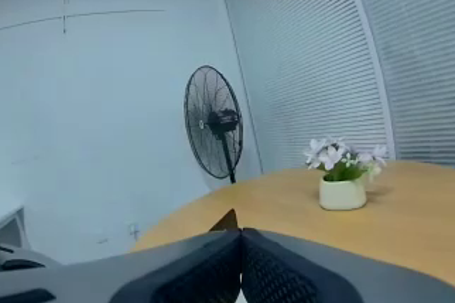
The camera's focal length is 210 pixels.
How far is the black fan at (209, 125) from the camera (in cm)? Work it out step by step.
Physical span ≈ 38.7 cm
Edges: (186, 130), (240, 119)
Span in the image = √((240 - 186)² + (130 - 119)²) = 55 px
Depth = focal length · physical span / span in the image = 210 · 38.7 / 55 = 147.8 cm
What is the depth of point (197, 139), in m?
1.478
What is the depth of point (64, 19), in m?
1.356
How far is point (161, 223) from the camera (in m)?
0.642
